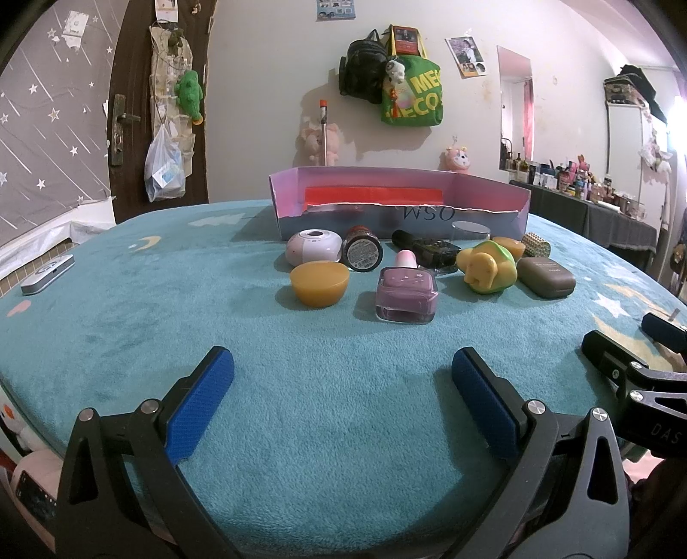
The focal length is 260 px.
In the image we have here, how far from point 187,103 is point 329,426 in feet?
4.209

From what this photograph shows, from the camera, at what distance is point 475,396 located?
0.266ft

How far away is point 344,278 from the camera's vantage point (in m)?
0.157

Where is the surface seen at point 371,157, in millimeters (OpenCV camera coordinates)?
(160, -624, 1310)

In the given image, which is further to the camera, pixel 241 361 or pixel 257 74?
pixel 257 74

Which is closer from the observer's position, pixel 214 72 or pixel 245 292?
pixel 245 292

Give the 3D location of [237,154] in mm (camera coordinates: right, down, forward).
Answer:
(-568, -658, 1272)

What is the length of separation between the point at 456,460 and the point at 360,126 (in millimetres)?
1440

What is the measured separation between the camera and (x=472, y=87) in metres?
1.116

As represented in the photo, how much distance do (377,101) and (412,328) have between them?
1.333 m

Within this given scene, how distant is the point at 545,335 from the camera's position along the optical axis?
121mm

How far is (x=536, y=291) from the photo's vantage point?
0.164 m

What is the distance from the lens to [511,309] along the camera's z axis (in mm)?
149

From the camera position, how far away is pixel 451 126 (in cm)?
123.0

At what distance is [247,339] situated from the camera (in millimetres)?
128

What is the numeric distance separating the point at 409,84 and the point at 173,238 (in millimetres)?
1212

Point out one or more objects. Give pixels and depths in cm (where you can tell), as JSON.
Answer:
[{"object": "green-and-yellow toy", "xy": [487, 267], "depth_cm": 15.3}, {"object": "pink cardboard box", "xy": [399, 202]}, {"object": "white remote", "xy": [47, 274]}, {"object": "amber puck", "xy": [319, 284], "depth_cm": 15.3}, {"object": "white round case", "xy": [314, 253], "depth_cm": 19.5}, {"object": "dark jar", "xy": [363, 254], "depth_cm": 20.0}]

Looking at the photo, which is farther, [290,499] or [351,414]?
[351,414]
